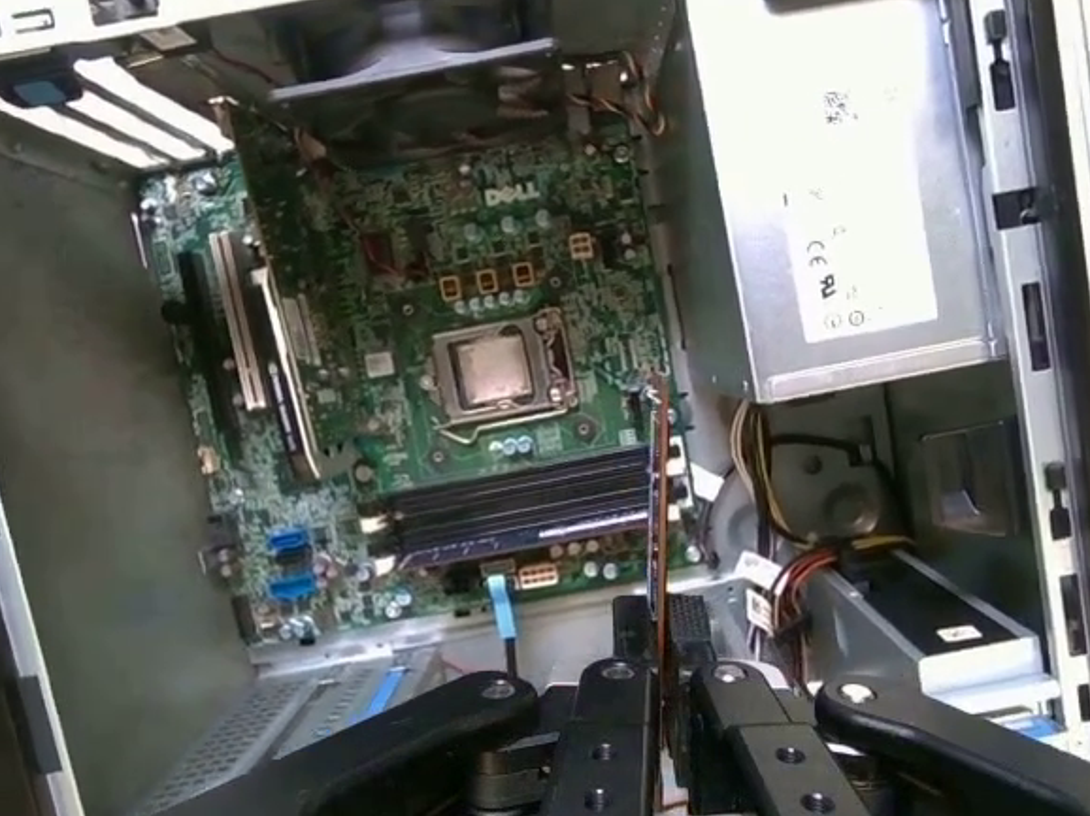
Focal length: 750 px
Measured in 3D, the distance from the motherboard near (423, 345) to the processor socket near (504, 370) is 4 cm.
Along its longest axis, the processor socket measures 7 cm.
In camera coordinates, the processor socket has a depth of 37 cm.
